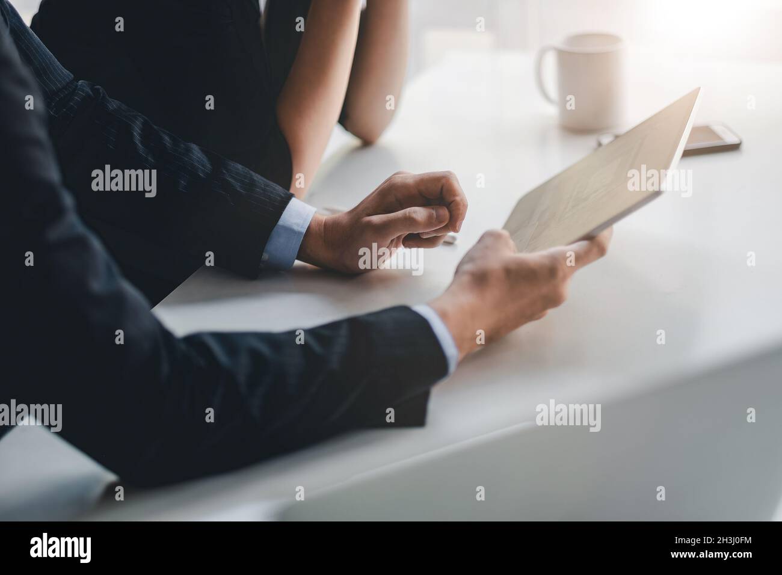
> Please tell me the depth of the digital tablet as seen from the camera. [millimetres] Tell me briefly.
Depth: 886 millimetres.
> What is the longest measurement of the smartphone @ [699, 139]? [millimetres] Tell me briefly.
Roughly 144 millimetres at its longest.
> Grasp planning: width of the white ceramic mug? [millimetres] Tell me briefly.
About 94 millimetres across.
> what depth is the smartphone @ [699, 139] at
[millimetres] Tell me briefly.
About 1126 millimetres from the camera.
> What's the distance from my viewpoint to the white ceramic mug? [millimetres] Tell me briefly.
1208 millimetres or so.
